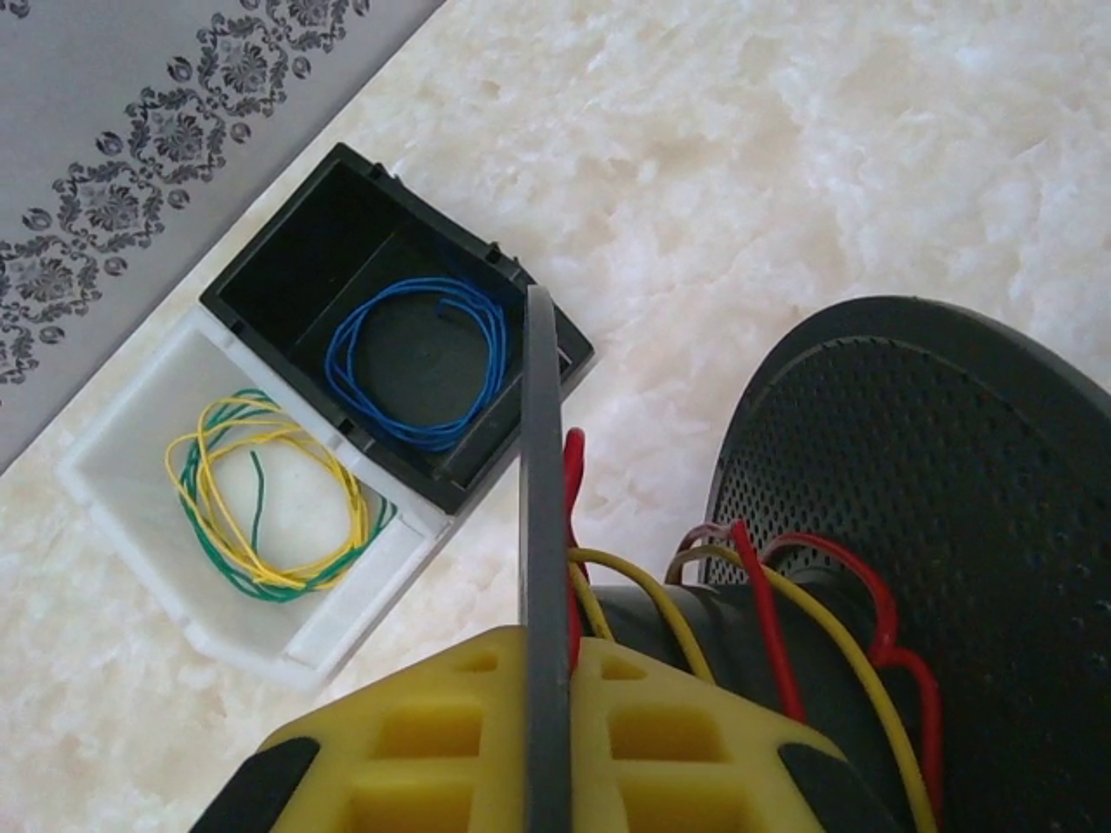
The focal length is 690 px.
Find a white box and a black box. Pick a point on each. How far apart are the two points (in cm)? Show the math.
White box: at (295, 642), depth ≈ 35.0 cm
Black box: at (353, 235), depth ≈ 42.4 cm
Gap in the image plane ≈ 23.1 cm
Depth gap = 42.4 − 35.0 = 7.4 cm
Distance = √(gap in the image plane² + depth gap²) = √(23.1² + 7.4²) = 24.3 cm
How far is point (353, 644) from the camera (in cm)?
39.0
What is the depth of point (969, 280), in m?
0.373
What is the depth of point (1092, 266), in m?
0.362
